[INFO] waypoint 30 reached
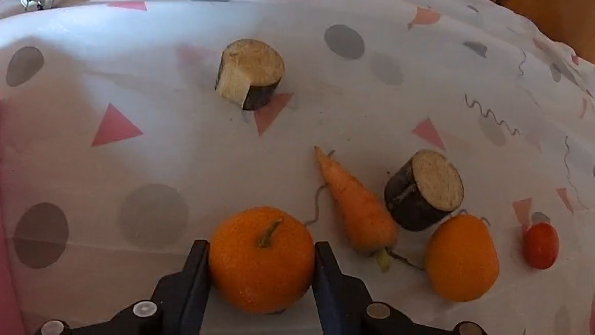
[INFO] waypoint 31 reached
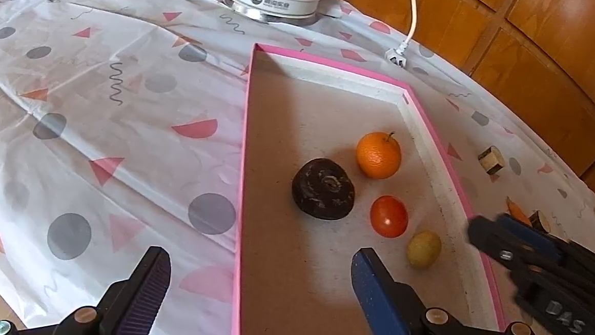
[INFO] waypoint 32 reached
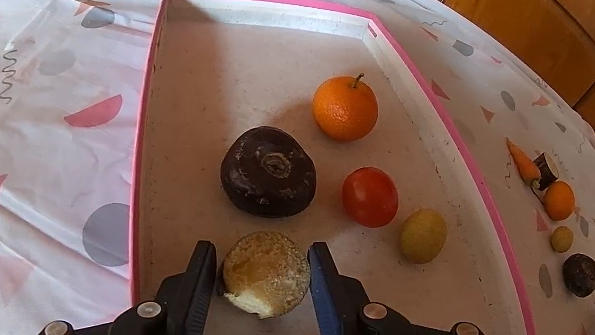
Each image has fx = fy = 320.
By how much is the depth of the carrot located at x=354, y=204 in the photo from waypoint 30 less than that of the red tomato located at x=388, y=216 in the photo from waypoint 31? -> 7.0 cm
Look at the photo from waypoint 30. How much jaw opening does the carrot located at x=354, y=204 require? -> 1.9 cm
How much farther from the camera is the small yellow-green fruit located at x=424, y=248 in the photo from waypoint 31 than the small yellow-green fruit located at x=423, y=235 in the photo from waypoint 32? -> 5.5 cm
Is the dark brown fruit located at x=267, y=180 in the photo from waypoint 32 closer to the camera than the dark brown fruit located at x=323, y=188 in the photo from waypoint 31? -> yes
